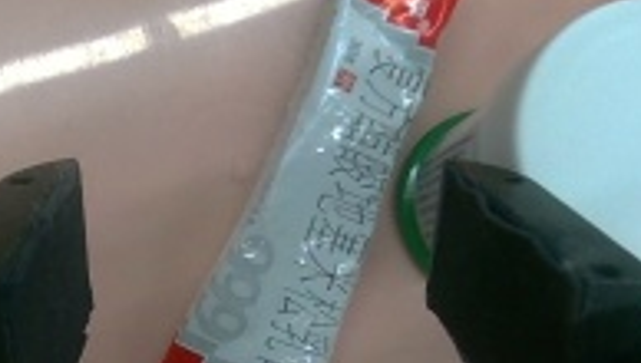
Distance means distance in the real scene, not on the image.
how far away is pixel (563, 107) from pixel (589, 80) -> 5mm
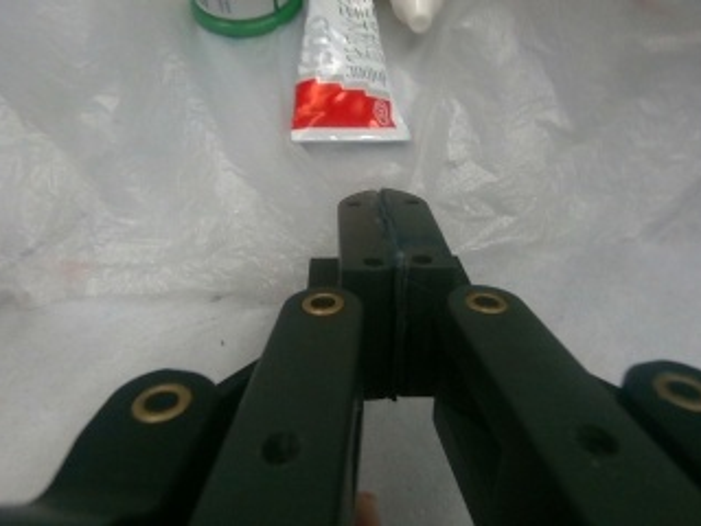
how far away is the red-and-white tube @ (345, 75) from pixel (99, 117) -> 75mm
